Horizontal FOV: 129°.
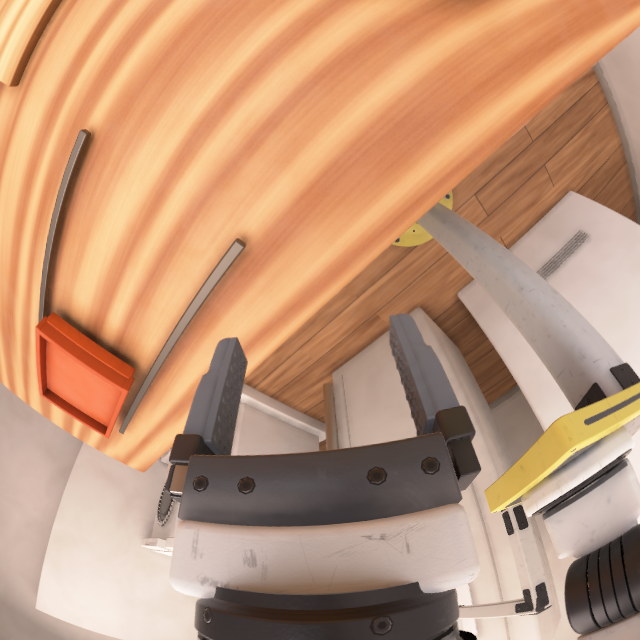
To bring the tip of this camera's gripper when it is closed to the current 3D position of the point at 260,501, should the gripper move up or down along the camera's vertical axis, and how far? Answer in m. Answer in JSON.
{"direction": "down", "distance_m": 0.033}

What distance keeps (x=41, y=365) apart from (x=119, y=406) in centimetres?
13.3

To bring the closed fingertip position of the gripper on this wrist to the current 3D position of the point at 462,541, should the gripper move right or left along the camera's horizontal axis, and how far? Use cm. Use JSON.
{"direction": "right", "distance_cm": 3.2}

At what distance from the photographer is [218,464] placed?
0.065 metres

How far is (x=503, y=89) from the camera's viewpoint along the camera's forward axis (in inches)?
5.36

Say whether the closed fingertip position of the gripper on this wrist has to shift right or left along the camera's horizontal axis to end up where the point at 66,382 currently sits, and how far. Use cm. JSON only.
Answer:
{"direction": "left", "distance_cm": 35.0}

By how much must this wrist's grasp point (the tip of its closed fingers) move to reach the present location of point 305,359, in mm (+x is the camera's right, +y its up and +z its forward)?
(-73, -197, 1344)

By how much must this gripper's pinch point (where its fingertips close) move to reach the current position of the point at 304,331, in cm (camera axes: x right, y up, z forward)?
(-7.2, -4.6, 123.2)

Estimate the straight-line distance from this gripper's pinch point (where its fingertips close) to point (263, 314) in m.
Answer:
0.138

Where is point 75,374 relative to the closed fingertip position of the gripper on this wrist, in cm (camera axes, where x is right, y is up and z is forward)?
(-31.4, -6.1, 13.6)

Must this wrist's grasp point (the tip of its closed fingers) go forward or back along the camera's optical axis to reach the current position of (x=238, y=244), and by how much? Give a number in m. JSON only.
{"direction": "forward", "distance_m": 0.073}

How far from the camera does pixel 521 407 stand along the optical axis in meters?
1.649

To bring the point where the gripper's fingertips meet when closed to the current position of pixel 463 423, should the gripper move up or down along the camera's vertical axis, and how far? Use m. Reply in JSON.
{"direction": "down", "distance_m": 0.021}

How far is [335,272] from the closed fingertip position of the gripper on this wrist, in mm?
117

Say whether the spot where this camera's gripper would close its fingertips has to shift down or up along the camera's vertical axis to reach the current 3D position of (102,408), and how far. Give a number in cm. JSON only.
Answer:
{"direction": "down", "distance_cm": 11.7}

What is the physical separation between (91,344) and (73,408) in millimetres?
172

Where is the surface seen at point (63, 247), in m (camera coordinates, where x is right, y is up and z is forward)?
(-0.259, 0.073, 0.197)

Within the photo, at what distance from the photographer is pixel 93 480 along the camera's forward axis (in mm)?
1531

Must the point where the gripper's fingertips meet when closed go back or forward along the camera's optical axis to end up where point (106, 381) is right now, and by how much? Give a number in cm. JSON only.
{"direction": "forward", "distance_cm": 11.9}

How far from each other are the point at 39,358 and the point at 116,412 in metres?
0.127
